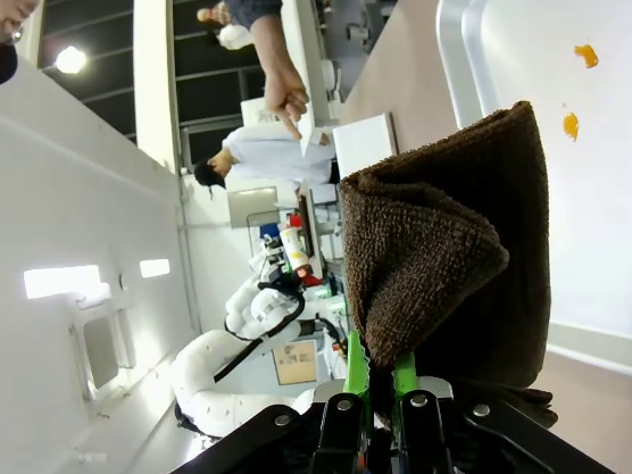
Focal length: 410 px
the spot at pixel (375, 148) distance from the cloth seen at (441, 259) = 0.61 meters
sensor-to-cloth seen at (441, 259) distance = 0.11 meters
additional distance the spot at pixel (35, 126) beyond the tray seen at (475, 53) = 1.89 meters
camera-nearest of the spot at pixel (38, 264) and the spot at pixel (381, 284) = The spot at pixel (381, 284)
